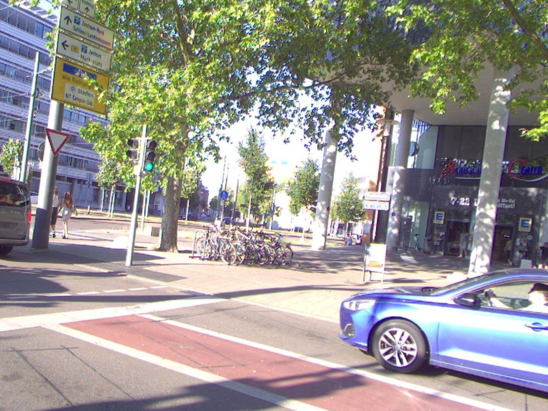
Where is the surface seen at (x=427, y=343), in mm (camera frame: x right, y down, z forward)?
(1795, 1582, 6297)

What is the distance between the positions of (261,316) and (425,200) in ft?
110

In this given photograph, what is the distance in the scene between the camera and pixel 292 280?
46.3ft

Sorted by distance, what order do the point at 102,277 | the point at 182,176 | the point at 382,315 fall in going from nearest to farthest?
the point at 382,315 < the point at 102,277 < the point at 182,176

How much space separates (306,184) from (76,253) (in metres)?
32.9

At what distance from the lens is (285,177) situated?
5001cm

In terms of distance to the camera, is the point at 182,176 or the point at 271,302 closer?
the point at 271,302

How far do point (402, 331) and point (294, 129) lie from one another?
12.3 m

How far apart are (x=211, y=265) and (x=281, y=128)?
5.92 meters

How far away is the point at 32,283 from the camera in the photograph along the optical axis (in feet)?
28.8

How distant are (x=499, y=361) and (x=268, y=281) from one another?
743cm

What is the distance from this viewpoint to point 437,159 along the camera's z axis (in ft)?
132

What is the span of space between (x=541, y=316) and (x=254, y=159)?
108ft

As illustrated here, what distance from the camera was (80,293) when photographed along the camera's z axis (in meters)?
8.51

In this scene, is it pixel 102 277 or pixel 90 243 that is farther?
pixel 90 243

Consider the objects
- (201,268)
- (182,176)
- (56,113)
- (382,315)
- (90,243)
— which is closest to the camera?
(382,315)

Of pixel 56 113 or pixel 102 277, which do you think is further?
pixel 56 113

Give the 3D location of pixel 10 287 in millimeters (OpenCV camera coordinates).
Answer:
(-4505, 1347, 8148)

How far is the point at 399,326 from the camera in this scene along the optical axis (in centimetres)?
648

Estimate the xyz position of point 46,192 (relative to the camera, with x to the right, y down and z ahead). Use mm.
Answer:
(-33711, -1964, 71711)

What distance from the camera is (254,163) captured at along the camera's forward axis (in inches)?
1503

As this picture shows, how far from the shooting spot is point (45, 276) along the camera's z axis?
982 cm

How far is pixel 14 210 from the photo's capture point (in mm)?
11072
